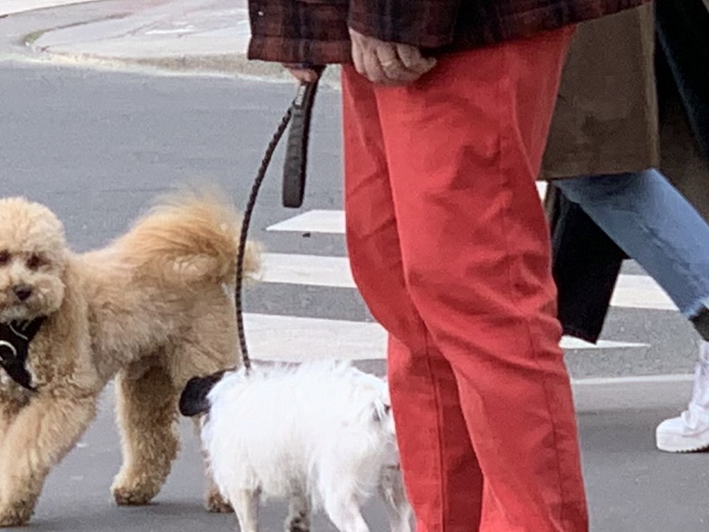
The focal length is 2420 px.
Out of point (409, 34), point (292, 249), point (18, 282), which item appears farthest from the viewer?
point (292, 249)

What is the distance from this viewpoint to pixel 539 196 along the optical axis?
359cm

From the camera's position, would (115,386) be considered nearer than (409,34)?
No

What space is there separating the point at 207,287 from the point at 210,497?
0.46 m

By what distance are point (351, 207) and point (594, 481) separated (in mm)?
1652

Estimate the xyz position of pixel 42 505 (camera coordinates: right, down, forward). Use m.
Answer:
(-0.68, 0.52, 5.23)

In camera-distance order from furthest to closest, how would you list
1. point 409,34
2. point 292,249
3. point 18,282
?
point 292,249, point 18,282, point 409,34

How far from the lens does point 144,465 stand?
17.1ft

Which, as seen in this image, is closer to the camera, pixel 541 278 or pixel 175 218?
pixel 541 278

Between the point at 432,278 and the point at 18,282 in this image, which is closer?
the point at 432,278

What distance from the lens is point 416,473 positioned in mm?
3765

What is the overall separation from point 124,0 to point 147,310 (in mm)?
10158

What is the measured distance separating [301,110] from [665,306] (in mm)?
3863

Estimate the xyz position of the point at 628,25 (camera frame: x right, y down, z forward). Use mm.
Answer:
(571, -501, 5043)

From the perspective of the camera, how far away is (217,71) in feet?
40.5

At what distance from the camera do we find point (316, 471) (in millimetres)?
4327

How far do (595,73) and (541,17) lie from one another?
162 centimetres

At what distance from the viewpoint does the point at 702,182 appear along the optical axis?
5.71 m

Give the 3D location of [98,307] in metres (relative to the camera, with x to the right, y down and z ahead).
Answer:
(-0.54, 0.09, 5.08)

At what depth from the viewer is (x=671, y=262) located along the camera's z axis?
5.23 m

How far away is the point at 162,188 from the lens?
30.5 feet

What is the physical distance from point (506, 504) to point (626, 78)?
1.77m

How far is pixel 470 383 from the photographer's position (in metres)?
3.50
